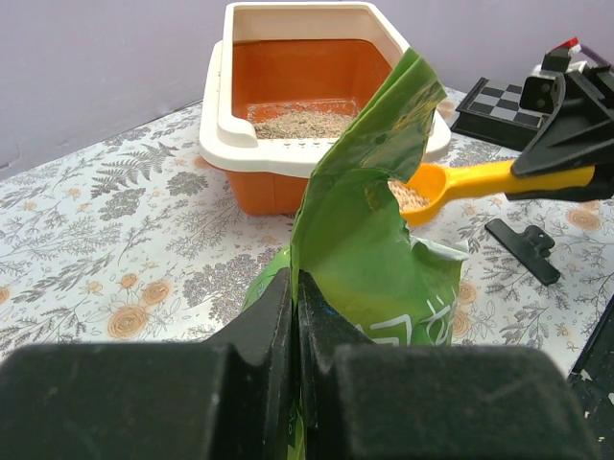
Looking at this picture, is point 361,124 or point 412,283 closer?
point 361,124

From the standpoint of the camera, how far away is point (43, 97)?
57.4 cm

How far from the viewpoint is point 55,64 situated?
564 millimetres

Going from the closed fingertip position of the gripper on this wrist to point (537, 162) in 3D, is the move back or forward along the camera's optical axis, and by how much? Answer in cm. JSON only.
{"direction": "forward", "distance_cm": 14.8}

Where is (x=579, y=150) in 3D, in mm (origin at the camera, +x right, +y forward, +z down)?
(216, 286, -64)

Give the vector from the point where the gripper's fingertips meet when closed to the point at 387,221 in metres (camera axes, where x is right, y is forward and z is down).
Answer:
(0.044, 0.033, -0.024)

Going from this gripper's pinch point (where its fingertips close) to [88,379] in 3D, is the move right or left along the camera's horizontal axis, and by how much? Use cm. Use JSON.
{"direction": "left", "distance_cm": 1.7}

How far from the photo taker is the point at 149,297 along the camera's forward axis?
0.405 metres

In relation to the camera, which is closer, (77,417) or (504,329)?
(77,417)

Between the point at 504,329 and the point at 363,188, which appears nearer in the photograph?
the point at 363,188

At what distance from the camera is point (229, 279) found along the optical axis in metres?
0.420

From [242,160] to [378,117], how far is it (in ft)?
0.930

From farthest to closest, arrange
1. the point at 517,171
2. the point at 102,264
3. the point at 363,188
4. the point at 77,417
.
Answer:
the point at 102,264 → the point at 517,171 → the point at 363,188 → the point at 77,417

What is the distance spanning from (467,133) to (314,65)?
0.292 metres

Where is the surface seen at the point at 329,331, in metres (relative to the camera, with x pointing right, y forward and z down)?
(0.007, 0.086, 0.022)

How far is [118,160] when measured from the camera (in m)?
0.592

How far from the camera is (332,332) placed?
3.35 inches

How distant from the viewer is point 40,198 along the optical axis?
1.728ft

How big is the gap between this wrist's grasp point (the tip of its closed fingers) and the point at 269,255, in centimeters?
29.7

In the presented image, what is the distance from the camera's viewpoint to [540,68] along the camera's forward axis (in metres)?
0.383

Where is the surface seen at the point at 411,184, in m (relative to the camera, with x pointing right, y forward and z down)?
(0.104, 0.350, -0.046)

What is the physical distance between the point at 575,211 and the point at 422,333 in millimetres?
437

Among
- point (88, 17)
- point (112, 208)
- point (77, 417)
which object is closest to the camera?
point (77, 417)

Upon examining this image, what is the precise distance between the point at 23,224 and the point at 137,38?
1.180ft

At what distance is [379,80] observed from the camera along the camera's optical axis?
0.583m

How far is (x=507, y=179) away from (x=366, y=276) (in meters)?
0.206

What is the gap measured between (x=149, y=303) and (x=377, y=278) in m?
0.303
